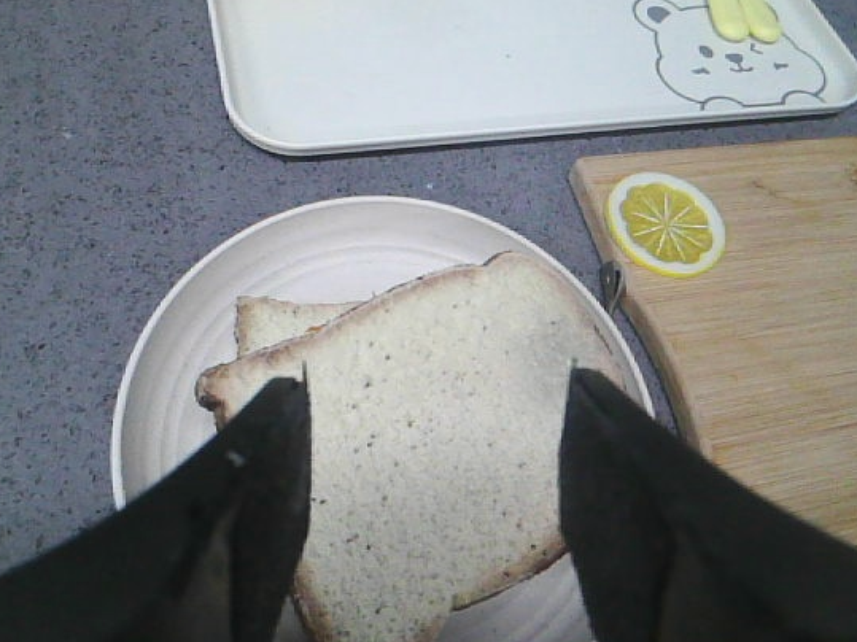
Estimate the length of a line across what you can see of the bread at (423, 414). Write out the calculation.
Physical size ≈ 10.0 cm
Opposite edges: (369, 301), (505, 586)
Apparent size = √((505 - 369)² + (586 - 301)²) = 316 px
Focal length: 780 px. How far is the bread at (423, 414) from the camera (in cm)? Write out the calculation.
Distance from the camera = focal length × physical size / apparent size = 780 × 10.0 / 316 = 24.7 cm
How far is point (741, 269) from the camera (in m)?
0.366
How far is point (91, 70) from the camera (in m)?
0.380
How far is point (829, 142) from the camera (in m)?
0.427
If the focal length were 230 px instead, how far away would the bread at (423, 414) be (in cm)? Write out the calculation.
Distance from the camera = focal length × physical size / apparent size = 230 × 10.0 / 316 = 7.3 cm
